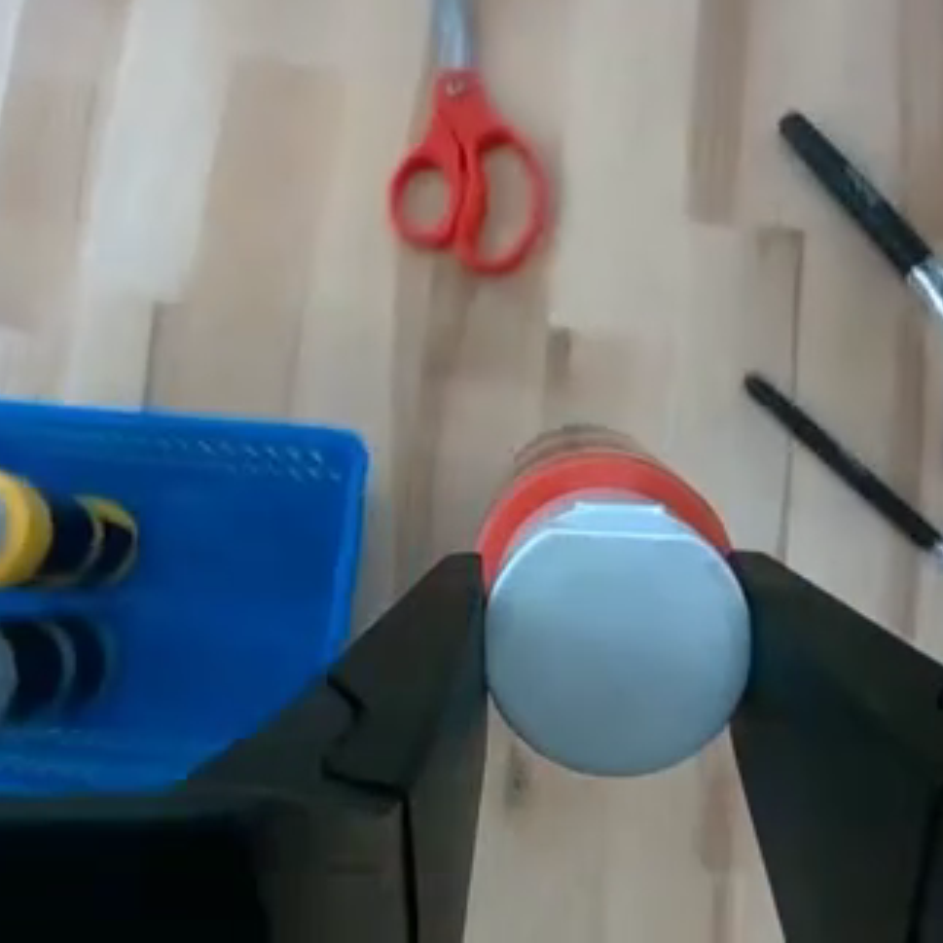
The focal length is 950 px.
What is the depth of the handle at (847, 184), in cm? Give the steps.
True size ≈ 6.9 cm
Edges: (785, 115), (918, 263)
Apparent size = √((918 − 785)² + (263 − 115)²) = 199 px
Depth = focal length × true size / apparent size = 950 × 6.9 / 199 = 32.9 cm
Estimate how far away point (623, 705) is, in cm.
8.8
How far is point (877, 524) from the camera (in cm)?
31.3
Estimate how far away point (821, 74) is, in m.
0.338
